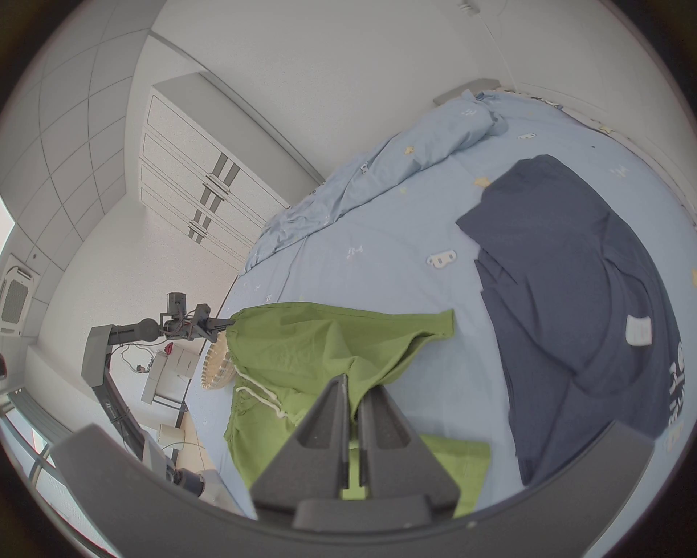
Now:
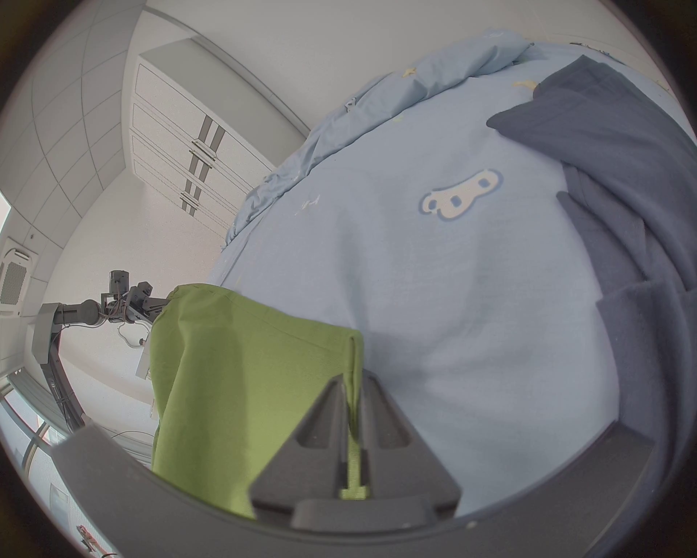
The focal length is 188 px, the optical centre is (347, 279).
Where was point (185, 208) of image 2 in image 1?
[192, 236]
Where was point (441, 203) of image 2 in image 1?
[434, 261]
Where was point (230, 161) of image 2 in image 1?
[243, 195]
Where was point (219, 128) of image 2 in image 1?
[234, 165]
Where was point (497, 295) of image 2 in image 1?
[452, 292]
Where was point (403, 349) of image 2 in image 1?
[428, 310]
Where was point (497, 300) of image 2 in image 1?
[452, 293]
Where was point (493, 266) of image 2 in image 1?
[451, 284]
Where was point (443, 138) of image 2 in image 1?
[434, 222]
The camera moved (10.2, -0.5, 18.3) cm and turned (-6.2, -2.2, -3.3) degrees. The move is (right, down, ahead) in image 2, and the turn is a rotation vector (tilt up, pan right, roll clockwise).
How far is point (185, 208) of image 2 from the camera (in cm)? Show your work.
Same point in image 1: (192, 236)
Lens distortion: too large to triangulate
Depth by eye ≈ 167.7 cm
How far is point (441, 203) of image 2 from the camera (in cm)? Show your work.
Same point in image 1: (434, 261)
Lens distortion: too large to triangulate
Depth by eye ≈ 10.4 cm
